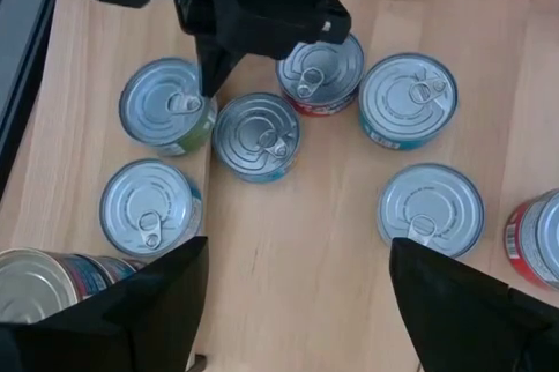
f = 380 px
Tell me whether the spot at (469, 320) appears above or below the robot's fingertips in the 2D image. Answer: In the 2D image, the spot at (469, 320) is below the robot's fingertips.
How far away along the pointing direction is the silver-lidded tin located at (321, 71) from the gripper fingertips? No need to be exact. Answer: Around 26 cm forward.
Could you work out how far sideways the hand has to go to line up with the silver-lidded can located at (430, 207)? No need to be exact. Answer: Approximately 14 cm to the right.
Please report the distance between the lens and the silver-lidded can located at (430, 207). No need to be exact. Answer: Its depth is about 32 cm.
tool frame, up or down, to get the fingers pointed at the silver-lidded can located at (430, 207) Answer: It's down.
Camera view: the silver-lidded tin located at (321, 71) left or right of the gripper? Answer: Right for the silver-lidded tin located at (321, 71).
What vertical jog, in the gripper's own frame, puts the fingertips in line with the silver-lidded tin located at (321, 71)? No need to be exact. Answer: Target offset 4 cm up.
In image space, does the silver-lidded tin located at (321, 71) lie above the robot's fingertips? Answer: Yes.
